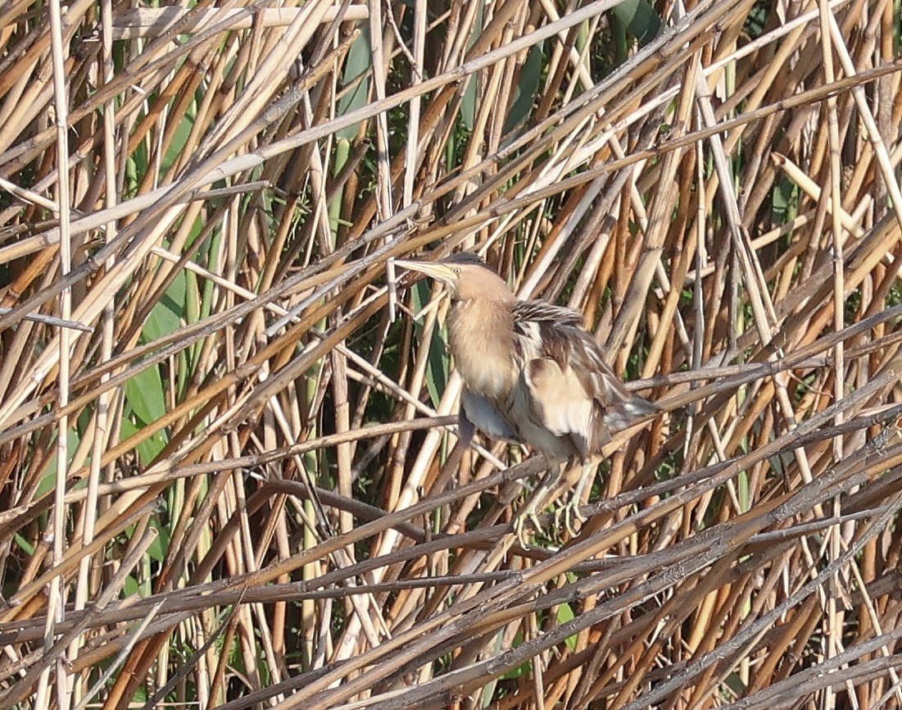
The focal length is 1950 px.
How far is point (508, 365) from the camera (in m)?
1.48
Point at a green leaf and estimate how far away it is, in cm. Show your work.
Position in the image: (349, 75)
Edge pixels: (345, 139), (364, 26)
Span in the image = sqrt((364 - 345)**2 + (139 - 26)**2) = 115 px
Physical span ~ 9.1 cm
Distance from the camera = focal length * physical span / span in the image = 1950 * 9.1 / 115 = 154.3 cm
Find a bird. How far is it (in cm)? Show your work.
Position in the image: (529, 376)
Edge pixels: (443, 260), (591, 479)
Span in the image = sqrt((591 - 443)**2 + (479 - 260)**2) = 264 px
Physical span ~ 19.9 cm
Distance from the camera = focal length * physical span / span in the image = 1950 * 19.9 / 264 = 147.0 cm
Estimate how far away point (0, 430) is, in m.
1.31
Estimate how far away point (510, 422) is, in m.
1.48
